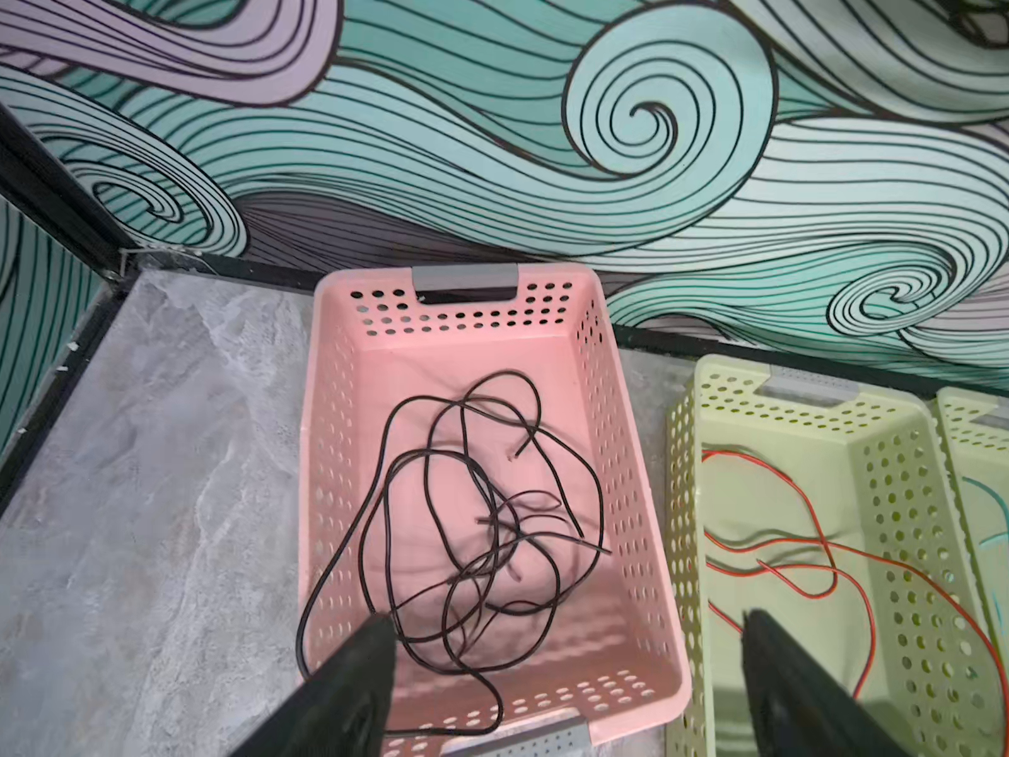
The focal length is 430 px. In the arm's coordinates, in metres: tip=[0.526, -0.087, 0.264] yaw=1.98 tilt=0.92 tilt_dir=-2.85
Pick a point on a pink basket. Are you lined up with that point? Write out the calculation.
Pink basket: at (392, 348)
Going straight down, the gripper lands at: (510, 616)
Gap right in the image ≈ -0.113 m
Gap up in the image ≈ 0.199 m
Image right, in the arm's axes = (cos(yaw), sin(yaw)) = (cos(1.98), sin(1.98)) = (-0.398, 0.917)
Image up, in the arm's axes = (-sin(yaw), cos(yaw)) = (-0.917, -0.398)
Move = gap right * image right + gap up * image up = -0.113 * (-0.398, 0.917) + 0.199 * (-0.917, -0.398) = (-0.138, -0.183) m
Target = tip + move = (0.526, -0.087) + (-0.138, -0.183) = (0.388, -0.270) m
Length of the move = sqrt((-0.138)^2 + (-0.183)^2) = 0.229 m
Lined up (within 0.02 m)? 0.229 >= 0.02, so no
